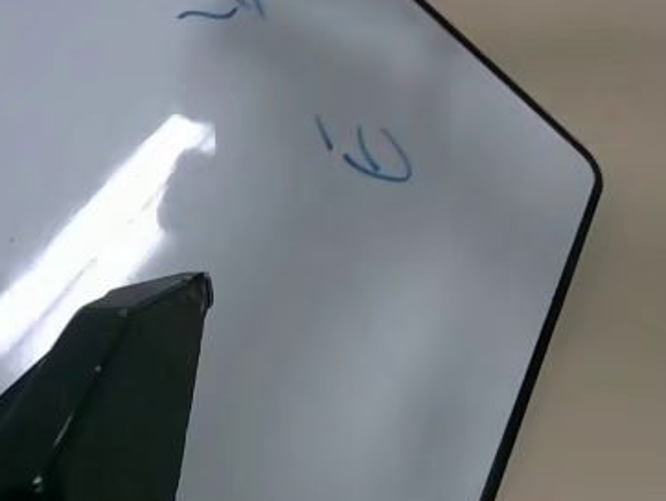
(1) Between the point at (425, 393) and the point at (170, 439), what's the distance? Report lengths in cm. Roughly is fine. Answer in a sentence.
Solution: The vector from the point at (425, 393) to the point at (170, 439) has a length of 15 centimeters.
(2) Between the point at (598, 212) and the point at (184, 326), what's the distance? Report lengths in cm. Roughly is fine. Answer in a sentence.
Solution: The vector from the point at (598, 212) to the point at (184, 326) has a length of 26 centimeters.
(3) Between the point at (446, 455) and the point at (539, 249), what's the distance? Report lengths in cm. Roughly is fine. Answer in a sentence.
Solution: The vector from the point at (446, 455) to the point at (539, 249) has a length of 9 centimeters.
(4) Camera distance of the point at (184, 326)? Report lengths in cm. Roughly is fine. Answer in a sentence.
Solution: The distance between the lens and the point at (184, 326) is 10 centimeters.
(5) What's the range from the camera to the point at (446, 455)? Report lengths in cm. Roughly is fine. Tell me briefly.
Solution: The point at (446, 455) sits 22 centimeters from the camera.
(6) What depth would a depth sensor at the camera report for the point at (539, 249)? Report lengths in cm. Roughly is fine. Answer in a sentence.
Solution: The estimated depth of the point at (539, 249) from the camera is 26 centimeters.
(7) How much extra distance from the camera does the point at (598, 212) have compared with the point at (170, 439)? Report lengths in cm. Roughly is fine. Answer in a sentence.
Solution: The point at (598, 212) sits deeper in the scene than the point at (170, 439), by 23 centimeters.
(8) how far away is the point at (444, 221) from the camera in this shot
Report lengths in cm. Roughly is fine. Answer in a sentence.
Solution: The distance between the lens and the point at (444, 221) is 25 centimeters.
